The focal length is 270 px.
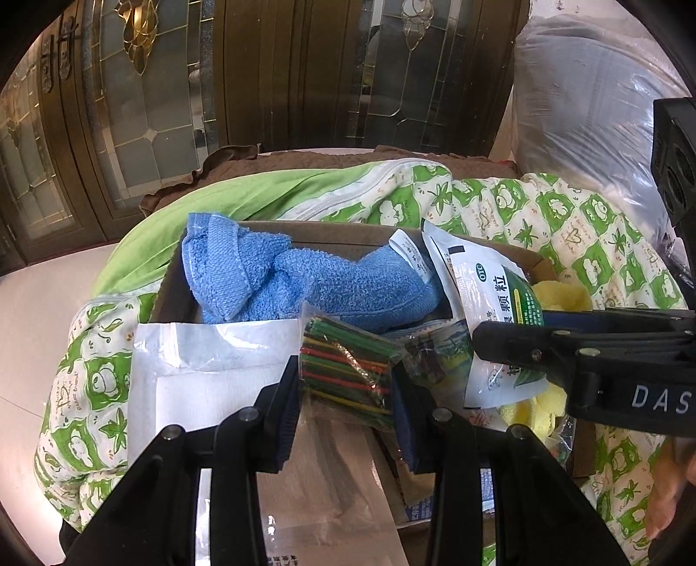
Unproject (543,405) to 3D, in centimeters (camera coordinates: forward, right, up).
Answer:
(12.0, 12.1, -6.7)

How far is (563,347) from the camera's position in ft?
0.223

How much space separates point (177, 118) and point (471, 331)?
0.948 m

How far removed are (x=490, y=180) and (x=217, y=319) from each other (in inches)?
10.09

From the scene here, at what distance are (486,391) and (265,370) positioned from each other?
10.3 cm

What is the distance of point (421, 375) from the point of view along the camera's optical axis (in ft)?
0.408

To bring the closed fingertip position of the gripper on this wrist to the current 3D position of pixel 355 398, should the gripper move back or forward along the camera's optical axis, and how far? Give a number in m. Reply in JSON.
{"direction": "back", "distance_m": 0.032}

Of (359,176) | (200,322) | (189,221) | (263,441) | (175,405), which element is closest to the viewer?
(263,441)

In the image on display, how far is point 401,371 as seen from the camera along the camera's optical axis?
0.103m

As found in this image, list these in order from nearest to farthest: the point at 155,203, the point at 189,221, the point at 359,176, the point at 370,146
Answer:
the point at 189,221, the point at 359,176, the point at 155,203, the point at 370,146

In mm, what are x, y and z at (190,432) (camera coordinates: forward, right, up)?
(67, -49, -44)

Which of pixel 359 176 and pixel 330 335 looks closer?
pixel 330 335

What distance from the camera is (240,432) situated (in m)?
0.066

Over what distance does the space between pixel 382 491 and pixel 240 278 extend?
4.73 inches

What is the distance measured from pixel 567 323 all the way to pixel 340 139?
86.0 cm

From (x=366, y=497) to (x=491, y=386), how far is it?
78 millimetres

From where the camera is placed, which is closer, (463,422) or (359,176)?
(463,422)

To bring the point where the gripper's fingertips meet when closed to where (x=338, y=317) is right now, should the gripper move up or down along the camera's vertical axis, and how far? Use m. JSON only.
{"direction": "up", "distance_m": 0.024}

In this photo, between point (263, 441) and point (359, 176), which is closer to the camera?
point (263, 441)

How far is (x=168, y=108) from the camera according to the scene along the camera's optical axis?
549 mm

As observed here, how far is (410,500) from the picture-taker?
10.2cm

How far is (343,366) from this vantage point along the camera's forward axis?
102mm

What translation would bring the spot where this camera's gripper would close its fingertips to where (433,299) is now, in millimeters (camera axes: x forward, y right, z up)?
(15, 50, 32)

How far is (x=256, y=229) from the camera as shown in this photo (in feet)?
0.531

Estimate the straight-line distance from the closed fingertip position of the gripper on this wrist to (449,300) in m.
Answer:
0.066

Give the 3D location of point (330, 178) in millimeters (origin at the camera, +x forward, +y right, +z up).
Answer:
(190, -11, 87)

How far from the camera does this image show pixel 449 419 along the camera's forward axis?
72 millimetres
